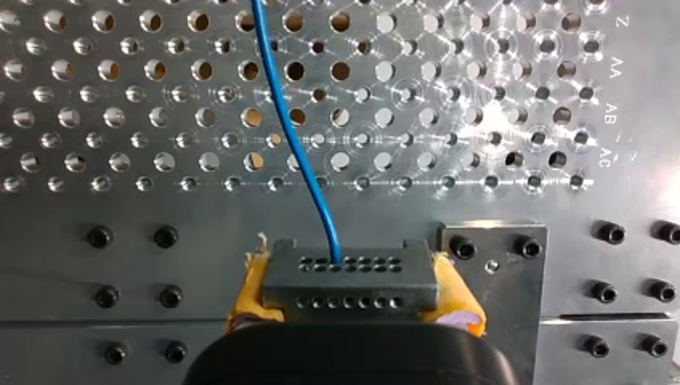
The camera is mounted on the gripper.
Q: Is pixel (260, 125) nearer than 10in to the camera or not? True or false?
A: true
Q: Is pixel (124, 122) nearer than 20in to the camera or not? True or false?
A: true
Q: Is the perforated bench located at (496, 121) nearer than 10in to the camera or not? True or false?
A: true
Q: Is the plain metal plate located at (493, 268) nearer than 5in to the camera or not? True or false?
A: false
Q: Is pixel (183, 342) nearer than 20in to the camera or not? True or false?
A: true
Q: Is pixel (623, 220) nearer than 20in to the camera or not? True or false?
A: true
